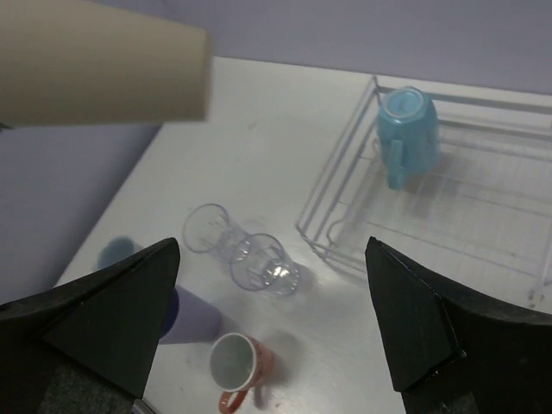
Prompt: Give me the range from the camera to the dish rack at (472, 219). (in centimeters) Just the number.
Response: 47.9

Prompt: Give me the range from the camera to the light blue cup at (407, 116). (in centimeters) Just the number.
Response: 41.1

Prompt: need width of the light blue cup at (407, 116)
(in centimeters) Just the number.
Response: 7.3

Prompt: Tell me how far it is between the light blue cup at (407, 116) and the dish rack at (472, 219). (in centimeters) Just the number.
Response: 18.7

